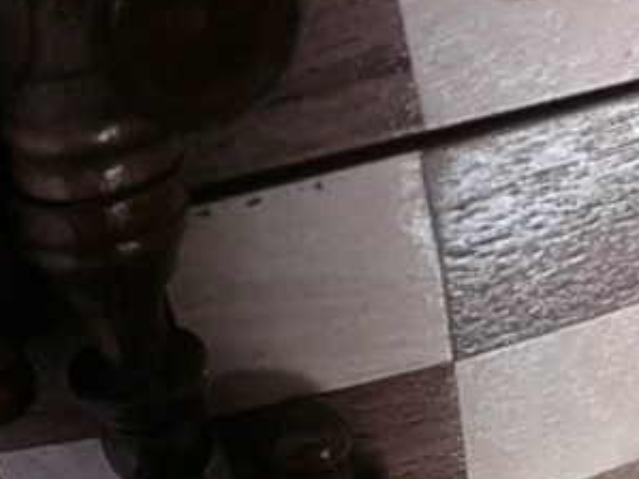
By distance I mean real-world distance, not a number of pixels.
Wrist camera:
| dist the spot at (234, 165) to the spot at (39, 170) | 2.3 centimeters. |
| the spot at (550, 90) z distance from camera | 7.9 centimeters. |
| the spot at (39, 170) z-depth | 6.0 centimeters. |
| the spot at (234, 165) z-depth | 7.8 centimeters. |
| the spot at (499, 16) to the spot at (475, 445) dist | 5.7 centimeters. |
| the spot at (332, 398) depth estimate | 9.3 centimeters. |
